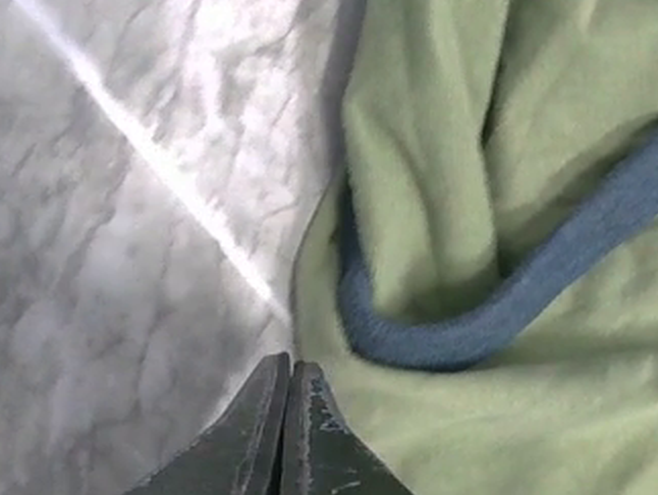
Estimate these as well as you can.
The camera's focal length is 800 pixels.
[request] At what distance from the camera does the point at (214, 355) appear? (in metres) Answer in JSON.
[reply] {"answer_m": 0.160}
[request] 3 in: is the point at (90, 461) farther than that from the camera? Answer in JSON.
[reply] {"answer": true}
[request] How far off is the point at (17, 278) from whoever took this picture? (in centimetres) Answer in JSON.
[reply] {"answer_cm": 13.8}
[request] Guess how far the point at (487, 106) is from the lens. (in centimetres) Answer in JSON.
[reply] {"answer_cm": 17.2}
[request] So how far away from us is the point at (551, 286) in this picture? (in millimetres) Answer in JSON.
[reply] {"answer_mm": 168}
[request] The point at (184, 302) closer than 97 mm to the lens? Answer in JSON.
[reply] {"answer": false}
